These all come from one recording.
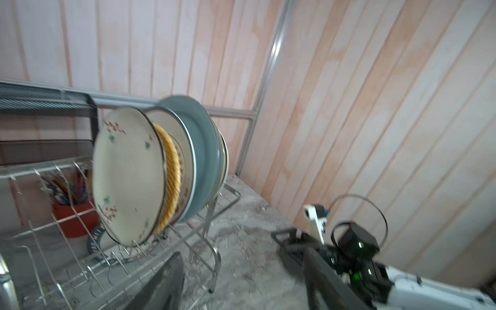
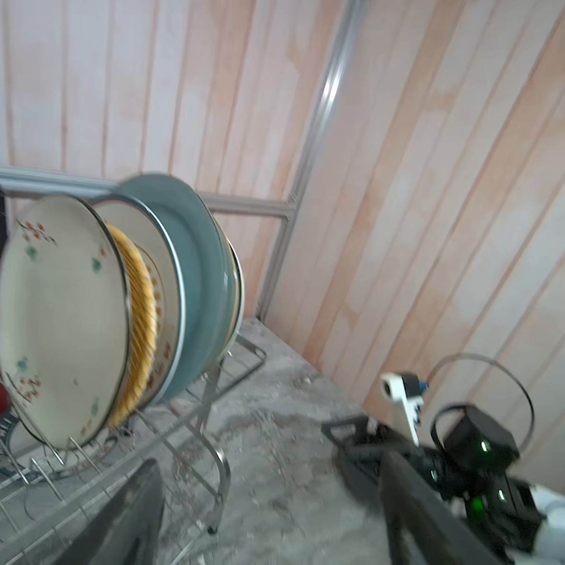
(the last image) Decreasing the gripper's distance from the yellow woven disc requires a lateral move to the left.
